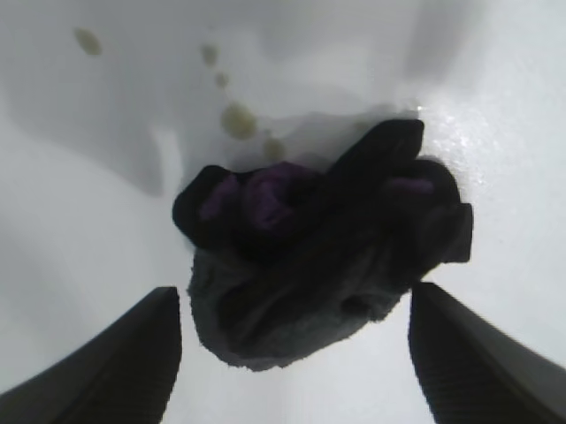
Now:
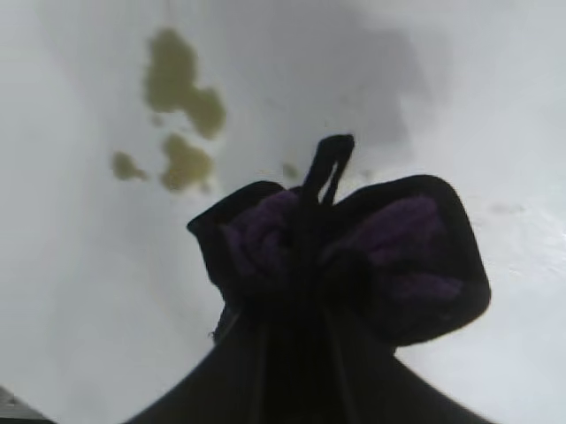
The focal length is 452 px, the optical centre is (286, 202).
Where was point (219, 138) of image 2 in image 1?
out of view
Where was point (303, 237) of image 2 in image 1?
moved
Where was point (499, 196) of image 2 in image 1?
[389, 86]
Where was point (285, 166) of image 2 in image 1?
[77, 31]
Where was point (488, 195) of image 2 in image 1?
[375, 84]
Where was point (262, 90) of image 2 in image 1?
out of view
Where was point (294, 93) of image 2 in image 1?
out of view
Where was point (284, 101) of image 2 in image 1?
out of view
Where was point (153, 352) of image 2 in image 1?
out of view
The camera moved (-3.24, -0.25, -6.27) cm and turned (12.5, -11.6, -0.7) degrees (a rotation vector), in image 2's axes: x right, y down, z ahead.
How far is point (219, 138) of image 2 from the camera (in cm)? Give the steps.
In image 1: out of view, so can't triangulate
Depth ~ 22.3 cm
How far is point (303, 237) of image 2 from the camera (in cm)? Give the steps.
In image 1: it moved, so can't triangulate
Depth ~ 12.4 cm
